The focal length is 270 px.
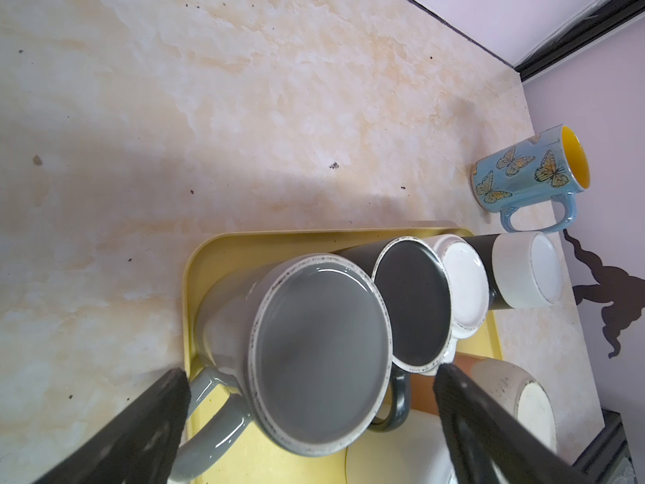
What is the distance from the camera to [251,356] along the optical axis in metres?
0.102

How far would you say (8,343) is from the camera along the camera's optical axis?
0.472 feet

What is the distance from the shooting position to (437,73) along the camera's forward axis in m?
0.437

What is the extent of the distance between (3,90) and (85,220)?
0.285 ft

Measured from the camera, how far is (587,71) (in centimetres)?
59.9

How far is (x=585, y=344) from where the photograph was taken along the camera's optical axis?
618 millimetres

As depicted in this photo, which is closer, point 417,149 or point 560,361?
point 417,149

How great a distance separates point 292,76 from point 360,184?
0.129 metres

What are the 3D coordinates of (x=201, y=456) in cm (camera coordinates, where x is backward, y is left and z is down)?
(-11.4, 5.0, 8.3)

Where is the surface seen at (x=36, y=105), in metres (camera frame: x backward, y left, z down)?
(-0.163, 0.184, -0.082)

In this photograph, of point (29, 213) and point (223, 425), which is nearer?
point (223, 425)

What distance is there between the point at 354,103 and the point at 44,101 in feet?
0.914

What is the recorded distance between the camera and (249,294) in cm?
11.5

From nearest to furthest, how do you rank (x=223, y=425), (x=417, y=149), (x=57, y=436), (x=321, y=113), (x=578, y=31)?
(x=223, y=425) < (x=57, y=436) < (x=321, y=113) < (x=417, y=149) < (x=578, y=31)

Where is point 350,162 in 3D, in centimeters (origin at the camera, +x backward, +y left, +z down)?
(-30.3, -3.1, -8.4)

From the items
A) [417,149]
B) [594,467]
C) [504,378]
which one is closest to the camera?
[504,378]

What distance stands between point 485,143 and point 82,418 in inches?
23.47

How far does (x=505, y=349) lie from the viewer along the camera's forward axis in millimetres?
407

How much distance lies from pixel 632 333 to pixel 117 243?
0.858 metres

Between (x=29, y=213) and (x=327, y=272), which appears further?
(x=29, y=213)

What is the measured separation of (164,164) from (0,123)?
89 mm

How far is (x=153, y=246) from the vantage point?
18.8 centimetres

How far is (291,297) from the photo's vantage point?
0.115 meters
